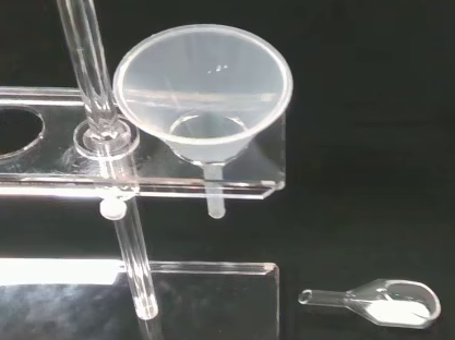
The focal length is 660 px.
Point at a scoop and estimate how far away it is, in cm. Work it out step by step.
Position in the image: (385, 304)
Endpoints: (298, 298), (439, 306)
Size in pixels = √((439 - 298)² + (306 - 298)²) = 141 px
Real size ≈ 10.8 cm
Depth = focal length × real size / size in pixels = 660 × 10.8 / 141 = 50.6 cm
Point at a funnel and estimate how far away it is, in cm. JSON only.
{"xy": [202, 92], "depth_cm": 38.3}
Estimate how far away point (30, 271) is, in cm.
52.8
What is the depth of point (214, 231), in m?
0.564
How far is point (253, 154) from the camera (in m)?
0.363
